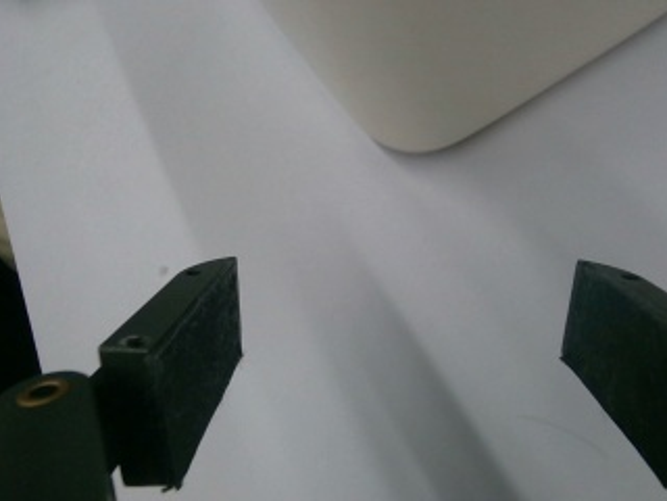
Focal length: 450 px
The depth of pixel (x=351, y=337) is 17 cm.
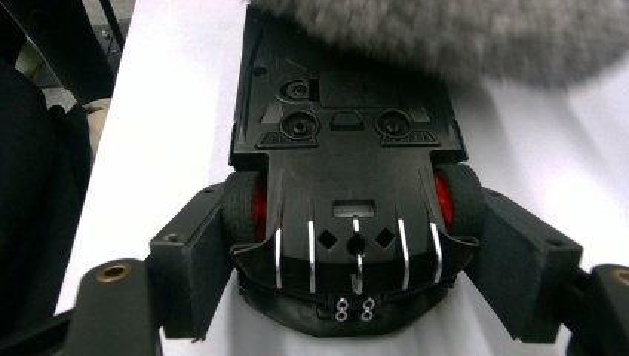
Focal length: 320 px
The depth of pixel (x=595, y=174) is 12 cm.
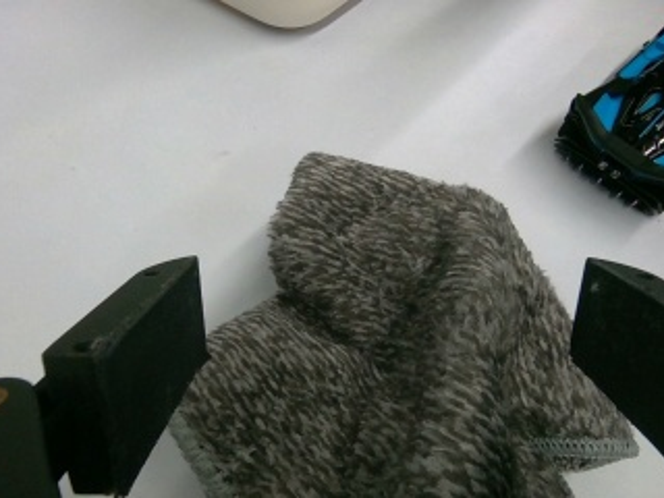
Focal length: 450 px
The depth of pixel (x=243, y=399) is 13 cm.
